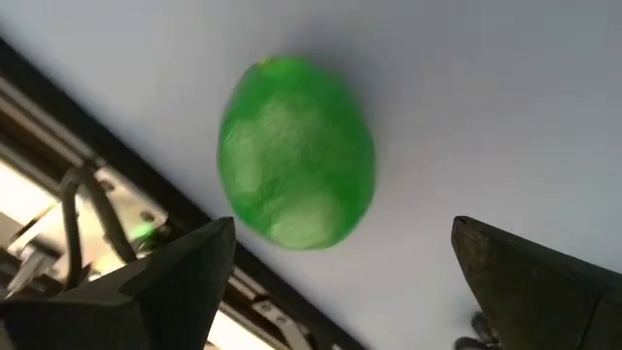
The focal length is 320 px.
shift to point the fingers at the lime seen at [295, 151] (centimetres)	left: 1.6, up: 2.6
